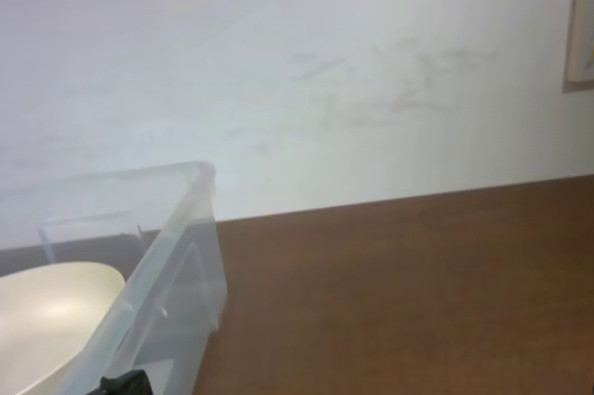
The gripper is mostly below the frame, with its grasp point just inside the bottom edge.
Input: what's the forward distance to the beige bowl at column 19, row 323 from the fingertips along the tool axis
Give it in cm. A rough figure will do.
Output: I'd say 24 cm.
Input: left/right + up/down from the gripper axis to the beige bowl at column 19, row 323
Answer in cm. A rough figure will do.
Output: You'd move 30 cm left and 16 cm down.
